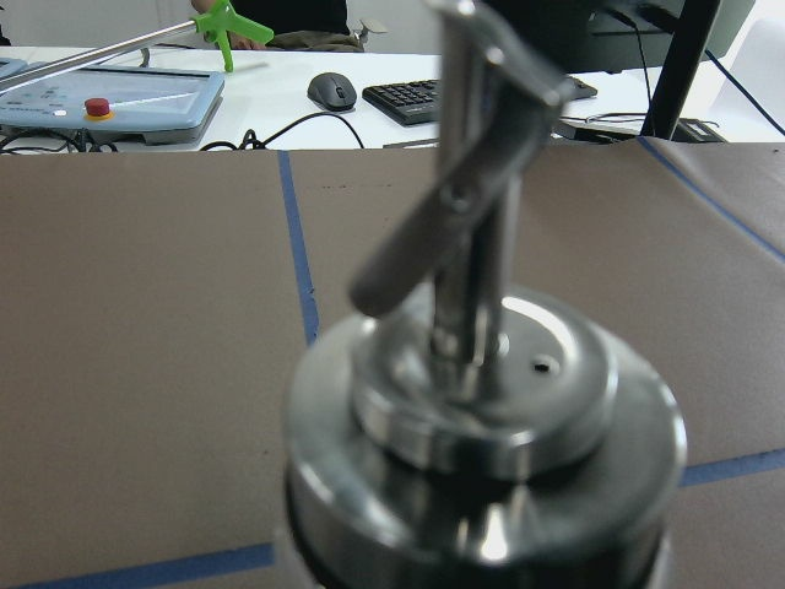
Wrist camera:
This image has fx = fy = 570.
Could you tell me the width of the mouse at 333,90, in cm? It's about 8.2 cm across.
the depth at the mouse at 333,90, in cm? The mouse at 333,90 sits about 92.9 cm away.
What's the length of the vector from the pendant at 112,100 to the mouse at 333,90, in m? About 0.330 m apart.
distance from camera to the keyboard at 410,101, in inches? Close to 36.8 in.
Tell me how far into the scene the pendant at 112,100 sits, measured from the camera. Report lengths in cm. Roughly 79.4 cm.
